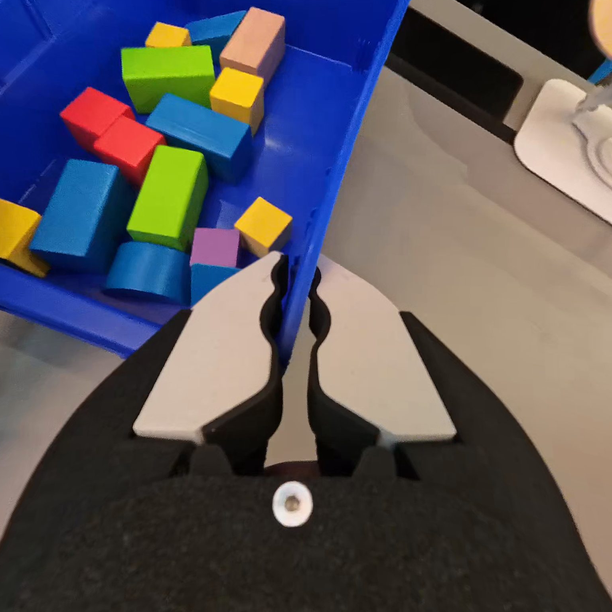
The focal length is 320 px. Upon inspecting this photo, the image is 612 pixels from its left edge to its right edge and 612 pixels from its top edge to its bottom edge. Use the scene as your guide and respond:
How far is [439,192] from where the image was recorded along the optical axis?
1.001 feet

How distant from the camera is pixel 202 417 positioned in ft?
0.219

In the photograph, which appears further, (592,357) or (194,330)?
(592,357)

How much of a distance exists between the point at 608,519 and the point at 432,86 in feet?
1.362

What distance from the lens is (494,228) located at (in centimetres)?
30.6

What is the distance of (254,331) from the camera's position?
87 millimetres

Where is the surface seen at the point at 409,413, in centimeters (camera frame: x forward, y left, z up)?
(7.0, -2.1, -2.2)

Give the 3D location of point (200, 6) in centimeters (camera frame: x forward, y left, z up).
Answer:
(25.2, 9.1, 25.7)

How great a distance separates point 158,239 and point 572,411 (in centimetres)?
33.4

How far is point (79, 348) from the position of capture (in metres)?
0.209

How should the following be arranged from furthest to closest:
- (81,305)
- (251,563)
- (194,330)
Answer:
(81,305), (194,330), (251,563)

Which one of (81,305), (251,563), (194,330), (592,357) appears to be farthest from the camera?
(592,357)

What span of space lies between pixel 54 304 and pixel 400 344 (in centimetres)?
14.6

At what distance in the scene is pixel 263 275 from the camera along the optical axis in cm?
10.9

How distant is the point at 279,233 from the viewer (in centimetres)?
18.8

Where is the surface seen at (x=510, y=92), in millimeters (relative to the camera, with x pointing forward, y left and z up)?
(365, -238, 252)

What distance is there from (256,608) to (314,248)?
9.1cm

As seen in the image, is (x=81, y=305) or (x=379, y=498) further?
(x=81, y=305)

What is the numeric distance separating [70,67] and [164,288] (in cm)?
16.7

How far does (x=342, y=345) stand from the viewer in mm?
85

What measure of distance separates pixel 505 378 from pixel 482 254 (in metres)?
0.109

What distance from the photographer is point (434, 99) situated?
33.7 cm
